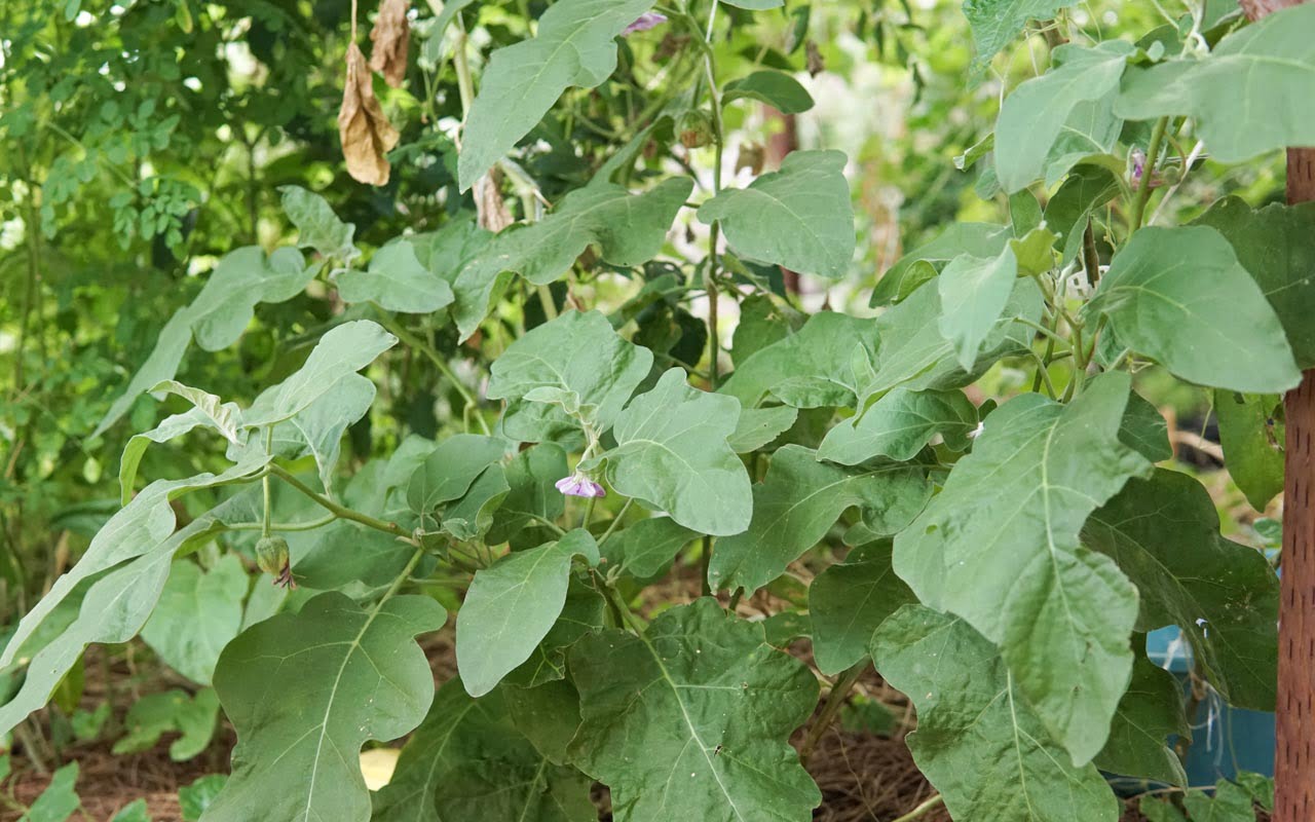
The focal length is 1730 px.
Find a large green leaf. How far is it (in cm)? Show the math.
Pixel: (1038, 554)
Edges: (1022, 396), (1075, 761)
Apparent span = √((1075 - 1022)² + (761 - 396)²) = 369 px
Real span ≈ 20.0 cm
Depth = focal length · real span / apparent span = 1730 · 20.0 / 369 = 93.8 cm
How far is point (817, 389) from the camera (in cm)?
117.2
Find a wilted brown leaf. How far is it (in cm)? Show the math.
Pixel: (363, 123)
Edges: (352, 43), (372, 184)
Apparent span = √((372 - 352)² + (184 - 43)²) = 142 px
Real span ≈ 11.7 cm
Depth = focal length · real span / apparent span = 1730 · 11.7 / 142 = 142.5 cm
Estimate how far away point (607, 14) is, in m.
1.166
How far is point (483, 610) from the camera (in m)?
1.083
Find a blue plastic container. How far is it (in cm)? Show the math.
Pixel: (1210, 726)
Edges: (1152, 632), (1239, 771)
Apparent span = √((1239 - 1152)² + (771 - 632)²) = 164 px
Real span ≈ 13.5 cm
Depth = focal length · real span / apparent span = 1730 · 13.5 / 164 = 142.4 cm
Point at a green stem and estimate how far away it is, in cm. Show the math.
Pixel: (337, 507)
Edges: (270, 471), (409, 540)
Apparent span = √((409 - 270)² + (540 - 471)²) = 155 px
Real span ≈ 10.2 cm
Depth = focal length · real span / apparent span = 1730 · 10.2 / 155 = 113.8 cm
